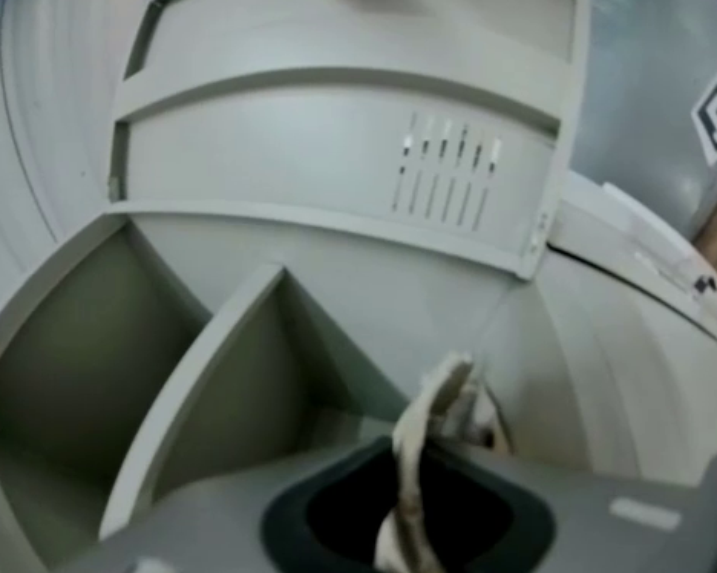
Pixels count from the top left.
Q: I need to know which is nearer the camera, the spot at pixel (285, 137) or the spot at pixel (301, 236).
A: the spot at pixel (285, 137)
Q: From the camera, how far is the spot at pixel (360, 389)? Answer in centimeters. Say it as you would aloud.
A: thirty-three centimetres
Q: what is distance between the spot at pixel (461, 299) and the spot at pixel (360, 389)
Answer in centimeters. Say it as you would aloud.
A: twenty-three centimetres
